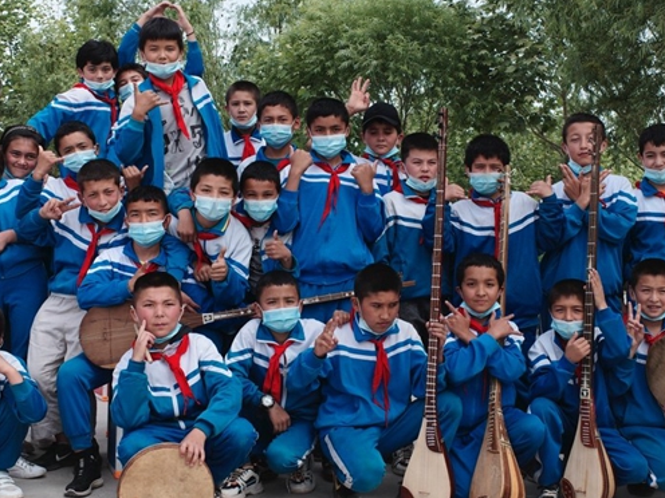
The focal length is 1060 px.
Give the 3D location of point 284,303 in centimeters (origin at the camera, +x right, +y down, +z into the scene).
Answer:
(-25, 28, 557)

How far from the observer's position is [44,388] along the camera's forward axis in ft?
19.8

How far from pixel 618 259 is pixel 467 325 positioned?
1255mm

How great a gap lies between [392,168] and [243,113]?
1.06 m

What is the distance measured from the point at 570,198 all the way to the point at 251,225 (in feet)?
6.20

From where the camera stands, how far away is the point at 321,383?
18.6 ft

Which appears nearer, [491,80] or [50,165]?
[50,165]

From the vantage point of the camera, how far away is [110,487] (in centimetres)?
580

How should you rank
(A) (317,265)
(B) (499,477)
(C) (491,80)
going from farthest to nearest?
(C) (491,80) → (A) (317,265) → (B) (499,477)

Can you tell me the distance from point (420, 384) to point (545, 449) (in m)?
0.73

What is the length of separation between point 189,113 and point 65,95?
2.95 ft

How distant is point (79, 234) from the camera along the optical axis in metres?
6.00

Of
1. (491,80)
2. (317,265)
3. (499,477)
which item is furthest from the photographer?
(491,80)

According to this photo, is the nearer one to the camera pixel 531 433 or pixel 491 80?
pixel 531 433

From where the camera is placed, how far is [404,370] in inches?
221

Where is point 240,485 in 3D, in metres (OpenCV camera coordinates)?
(-0.49, 1.25, 5.62)

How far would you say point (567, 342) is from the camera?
578 cm

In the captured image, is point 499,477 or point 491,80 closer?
point 499,477

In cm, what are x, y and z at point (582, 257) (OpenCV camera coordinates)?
(148, 5, 627)

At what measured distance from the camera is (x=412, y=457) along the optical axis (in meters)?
5.39

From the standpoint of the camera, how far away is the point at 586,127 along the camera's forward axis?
617 cm

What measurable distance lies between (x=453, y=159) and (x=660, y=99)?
652 centimetres

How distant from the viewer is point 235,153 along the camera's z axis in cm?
695
